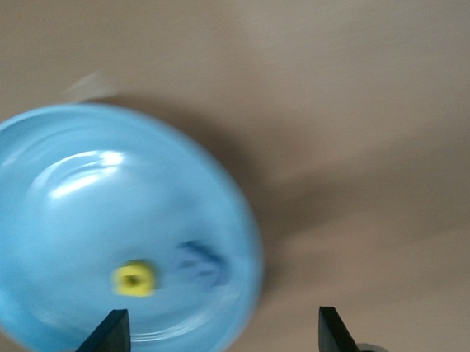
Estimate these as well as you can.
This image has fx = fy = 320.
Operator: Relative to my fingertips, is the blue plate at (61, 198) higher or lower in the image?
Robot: Higher
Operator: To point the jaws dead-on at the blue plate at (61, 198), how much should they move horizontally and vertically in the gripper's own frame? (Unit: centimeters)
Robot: 11.3 centimetres left, 5.4 centimetres up
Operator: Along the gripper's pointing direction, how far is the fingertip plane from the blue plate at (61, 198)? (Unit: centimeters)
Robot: Around 5.2 centimetres
